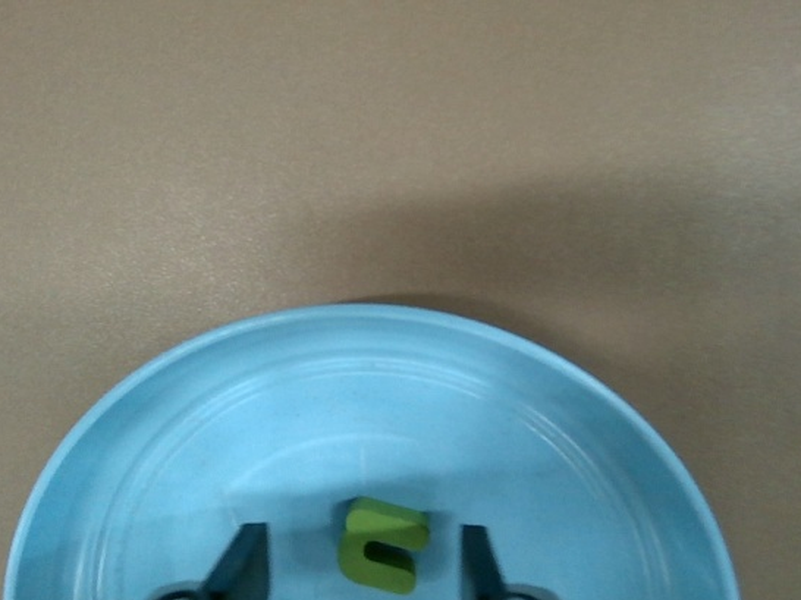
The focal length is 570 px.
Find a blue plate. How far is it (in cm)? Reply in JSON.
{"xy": [280, 417], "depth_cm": 16.3}
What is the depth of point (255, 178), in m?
0.16
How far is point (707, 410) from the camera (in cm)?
16.4
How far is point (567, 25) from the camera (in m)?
0.15
